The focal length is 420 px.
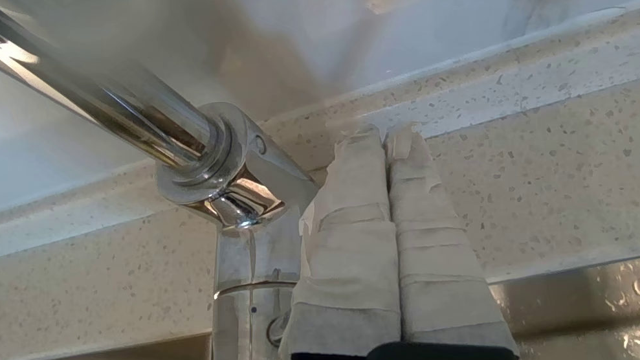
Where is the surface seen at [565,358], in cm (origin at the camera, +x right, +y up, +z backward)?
(20.6, -15.0, -34.2)

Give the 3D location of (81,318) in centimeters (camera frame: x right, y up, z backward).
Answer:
(-16.8, -9.7, -30.3)

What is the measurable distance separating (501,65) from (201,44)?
14.4 cm

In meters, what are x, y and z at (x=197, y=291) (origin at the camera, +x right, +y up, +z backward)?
(-0.077, -0.069, -0.267)

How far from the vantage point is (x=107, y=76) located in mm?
116

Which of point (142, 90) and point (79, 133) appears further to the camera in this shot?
point (79, 133)

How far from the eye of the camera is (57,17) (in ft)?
0.337

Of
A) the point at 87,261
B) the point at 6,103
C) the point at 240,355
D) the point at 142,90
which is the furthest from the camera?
the point at 87,261

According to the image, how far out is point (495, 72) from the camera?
19.9 cm

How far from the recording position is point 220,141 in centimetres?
15.8

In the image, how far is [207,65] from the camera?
8.00 inches

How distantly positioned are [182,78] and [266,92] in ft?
0.138

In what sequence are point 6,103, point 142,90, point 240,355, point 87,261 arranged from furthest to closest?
1. point 87,261
2. point 6,103
3. point 240,355
4. point 142,90

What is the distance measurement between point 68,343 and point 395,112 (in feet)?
0.898

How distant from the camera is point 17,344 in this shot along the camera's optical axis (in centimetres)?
32.1

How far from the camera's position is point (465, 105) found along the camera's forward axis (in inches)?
8.49

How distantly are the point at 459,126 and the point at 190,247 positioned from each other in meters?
0.186

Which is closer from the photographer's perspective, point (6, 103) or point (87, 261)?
point (6, 103)

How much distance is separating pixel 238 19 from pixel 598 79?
178 millimetres

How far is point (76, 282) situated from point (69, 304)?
0.051ft

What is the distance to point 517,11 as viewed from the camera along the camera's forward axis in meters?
0.178

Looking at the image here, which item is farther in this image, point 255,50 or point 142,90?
point 255,50

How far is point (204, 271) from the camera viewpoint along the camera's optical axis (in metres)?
0.270
